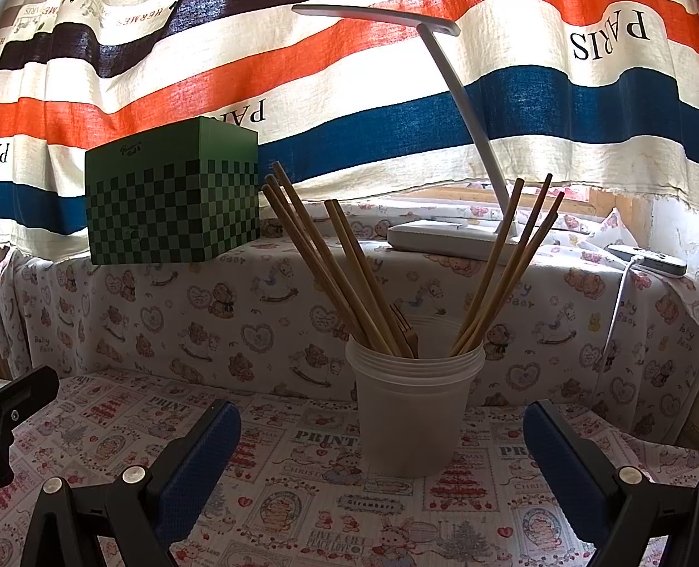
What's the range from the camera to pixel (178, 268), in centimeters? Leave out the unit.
32.0
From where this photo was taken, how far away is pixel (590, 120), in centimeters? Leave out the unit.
25.6
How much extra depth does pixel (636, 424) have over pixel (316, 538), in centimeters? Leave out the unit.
11.4
